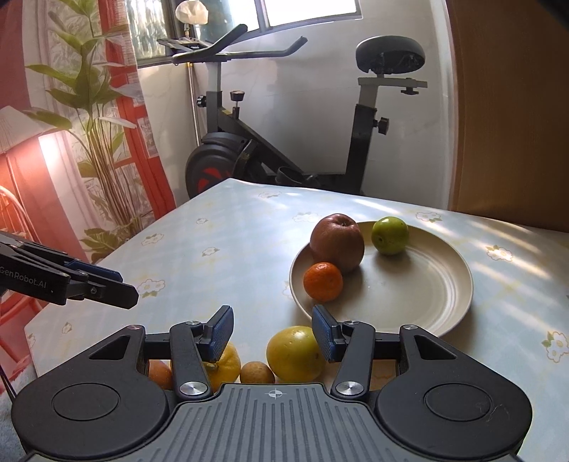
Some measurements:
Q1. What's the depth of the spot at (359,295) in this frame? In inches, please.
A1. 10.4 inches

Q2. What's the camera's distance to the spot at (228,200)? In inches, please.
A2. 21.4 inches

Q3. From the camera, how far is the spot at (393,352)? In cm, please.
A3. 8.4 centimetres

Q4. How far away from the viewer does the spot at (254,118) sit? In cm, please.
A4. 116.8 centimetres

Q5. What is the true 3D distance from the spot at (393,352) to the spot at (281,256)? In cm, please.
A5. 26.9 centimetres

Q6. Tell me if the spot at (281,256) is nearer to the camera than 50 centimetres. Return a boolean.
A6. True

